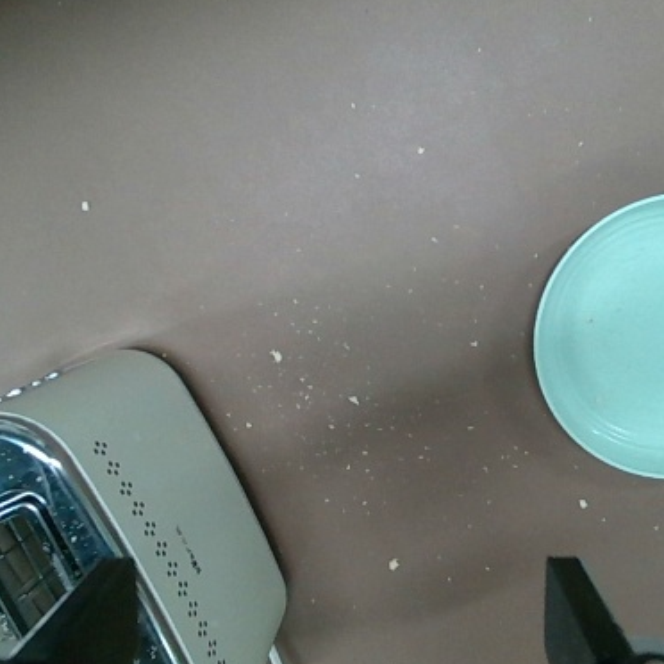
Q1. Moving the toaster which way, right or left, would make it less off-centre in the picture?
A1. right

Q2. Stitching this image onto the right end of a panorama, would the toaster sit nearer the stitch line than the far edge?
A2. yes

